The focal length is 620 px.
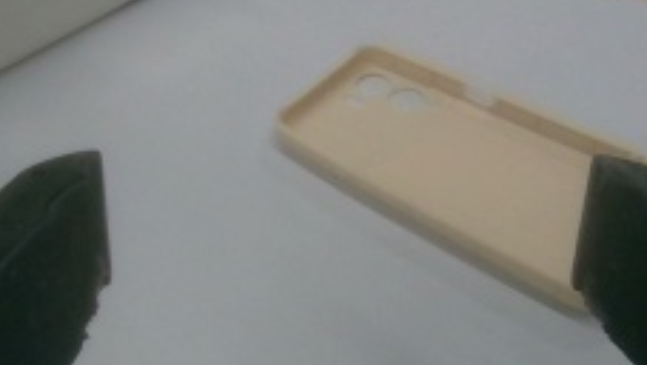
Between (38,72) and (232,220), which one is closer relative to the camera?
(232,220)

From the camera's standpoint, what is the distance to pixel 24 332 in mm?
69

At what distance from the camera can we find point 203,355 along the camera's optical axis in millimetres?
228

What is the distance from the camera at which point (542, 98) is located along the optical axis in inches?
12.06

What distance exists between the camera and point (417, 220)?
0.858ft

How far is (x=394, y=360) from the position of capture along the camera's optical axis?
0.726 feet

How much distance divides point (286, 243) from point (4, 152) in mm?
165

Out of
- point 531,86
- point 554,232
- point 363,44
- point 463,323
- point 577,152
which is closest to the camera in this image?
point 463,323

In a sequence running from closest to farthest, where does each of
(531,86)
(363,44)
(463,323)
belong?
(463,323)
(531,86)
(363,44)

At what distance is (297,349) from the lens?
22.7 cm

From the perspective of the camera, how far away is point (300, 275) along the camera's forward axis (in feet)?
0.81

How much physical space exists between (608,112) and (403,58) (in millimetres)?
101

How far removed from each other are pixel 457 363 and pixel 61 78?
27.0 centimetres

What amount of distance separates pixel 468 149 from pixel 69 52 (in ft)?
0.81

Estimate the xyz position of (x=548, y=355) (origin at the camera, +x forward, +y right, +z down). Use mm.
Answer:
(218, 76, 58)

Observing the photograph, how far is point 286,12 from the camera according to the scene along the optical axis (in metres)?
0.38

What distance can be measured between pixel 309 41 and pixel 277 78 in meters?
0.04

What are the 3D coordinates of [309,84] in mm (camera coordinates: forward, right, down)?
(329, -8, -53)

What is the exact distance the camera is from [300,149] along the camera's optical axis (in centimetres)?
29.3

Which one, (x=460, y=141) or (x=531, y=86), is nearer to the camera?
(x=460, y=141)

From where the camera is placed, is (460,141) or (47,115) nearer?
(460,141)

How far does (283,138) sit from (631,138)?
0.16m

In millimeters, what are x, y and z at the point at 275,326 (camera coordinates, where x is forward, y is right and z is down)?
(234, -18, 53)
